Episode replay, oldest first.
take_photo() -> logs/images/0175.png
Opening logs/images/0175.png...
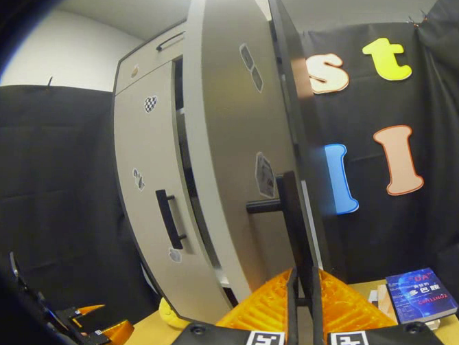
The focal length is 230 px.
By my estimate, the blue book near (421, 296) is 16.5 cm from the camera.
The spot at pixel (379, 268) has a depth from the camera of 34.5 cm.
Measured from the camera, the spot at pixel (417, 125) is 29.7 cm away.
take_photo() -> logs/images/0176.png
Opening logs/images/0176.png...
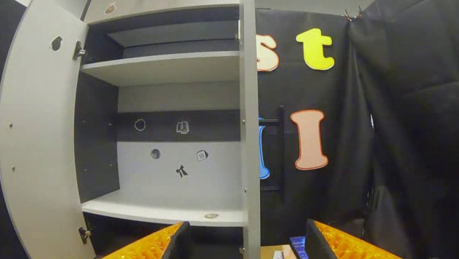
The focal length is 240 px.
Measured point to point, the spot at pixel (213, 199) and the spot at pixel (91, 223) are 19.2 cm apart.
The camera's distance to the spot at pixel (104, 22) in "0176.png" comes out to 25.5 cm.
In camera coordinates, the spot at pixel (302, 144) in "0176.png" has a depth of 49.9 cm.
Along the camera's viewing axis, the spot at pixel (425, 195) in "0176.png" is 29.7 cm out.
